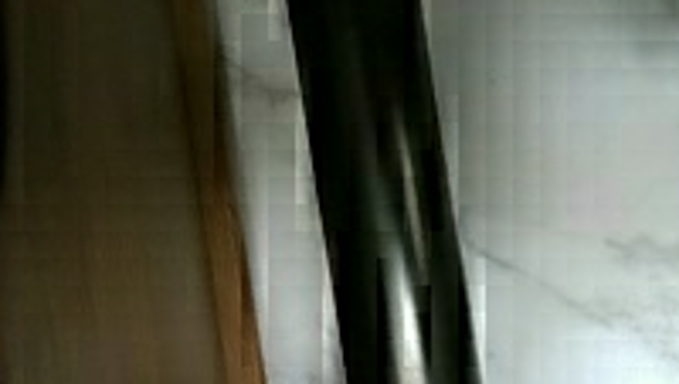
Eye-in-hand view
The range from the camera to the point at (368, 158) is 165 mm.
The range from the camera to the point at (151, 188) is 204 mm.
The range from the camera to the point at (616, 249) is 237 mm.
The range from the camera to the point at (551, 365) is 240 mm.
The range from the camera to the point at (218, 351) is 231 mm.
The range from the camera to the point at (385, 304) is 164 mm.
